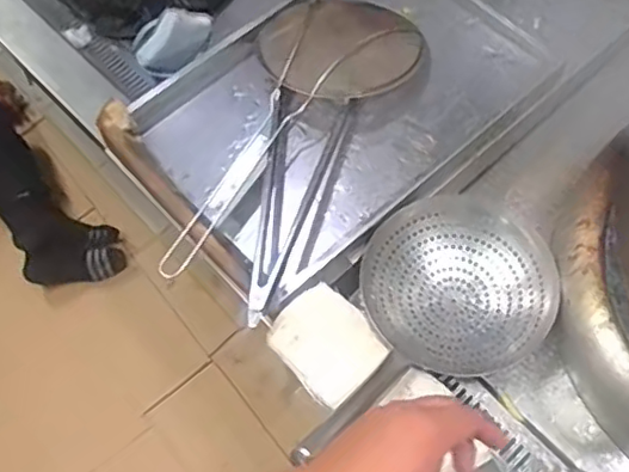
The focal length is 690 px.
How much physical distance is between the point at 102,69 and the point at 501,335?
2.792 ft

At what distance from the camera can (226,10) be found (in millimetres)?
1201

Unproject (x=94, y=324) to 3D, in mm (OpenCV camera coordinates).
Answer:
(-544, 226, 1804)

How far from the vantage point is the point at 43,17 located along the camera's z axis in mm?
1250

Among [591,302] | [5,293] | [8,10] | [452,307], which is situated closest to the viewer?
[591,302]

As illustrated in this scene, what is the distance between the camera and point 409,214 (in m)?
0.88

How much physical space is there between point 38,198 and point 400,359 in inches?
53.39

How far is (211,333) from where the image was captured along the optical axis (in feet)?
5.54

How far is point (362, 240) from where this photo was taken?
86.7cm

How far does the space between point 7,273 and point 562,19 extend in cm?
147.0

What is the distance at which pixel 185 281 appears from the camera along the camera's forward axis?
177.1cm

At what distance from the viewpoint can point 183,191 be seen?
963mm

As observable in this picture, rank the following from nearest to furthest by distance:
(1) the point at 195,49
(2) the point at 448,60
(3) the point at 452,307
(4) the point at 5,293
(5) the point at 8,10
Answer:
(3) the point at 452,307 < (2) the point at 448,60 < (1) the point at 195,49 < (5) the point at 8,10 < (4) the point at 5,293

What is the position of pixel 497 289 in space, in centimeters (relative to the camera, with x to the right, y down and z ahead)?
(24.1, 7.1, 87.3)

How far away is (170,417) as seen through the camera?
1.62 metres

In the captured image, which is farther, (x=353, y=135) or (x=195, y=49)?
(x=195, y=49)

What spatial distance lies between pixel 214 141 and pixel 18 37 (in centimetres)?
48.3

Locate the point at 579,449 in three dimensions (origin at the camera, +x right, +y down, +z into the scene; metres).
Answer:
(0.316, 0.254, 0.778)

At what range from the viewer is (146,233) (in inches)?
72.83

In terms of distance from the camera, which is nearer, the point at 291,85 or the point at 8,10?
the point at 291,85

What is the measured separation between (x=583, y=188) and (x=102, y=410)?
1.30 m

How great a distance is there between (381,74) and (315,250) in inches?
11.06

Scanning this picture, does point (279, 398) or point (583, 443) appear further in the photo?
point (279, 398)
